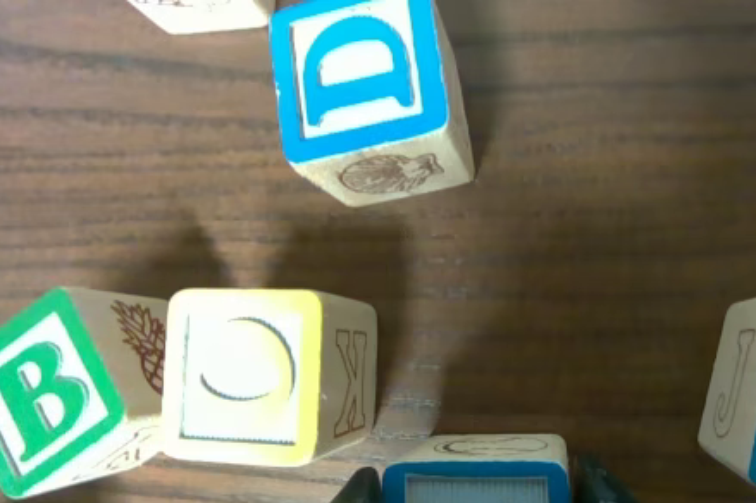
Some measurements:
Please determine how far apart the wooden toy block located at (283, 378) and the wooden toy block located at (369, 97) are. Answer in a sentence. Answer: The distance from the wooden toy block located at (283, 378) to the wooden toy block located at (369, 97) is 4.9 centimeters.
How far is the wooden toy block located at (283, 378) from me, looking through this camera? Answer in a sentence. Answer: The depth of the wooden toy block located at (283, 378) is 9.0 centimeters.
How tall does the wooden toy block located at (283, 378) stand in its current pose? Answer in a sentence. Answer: In this pose, the height of the wooden toy block located at (283, 378) is 3.4 centimeters.
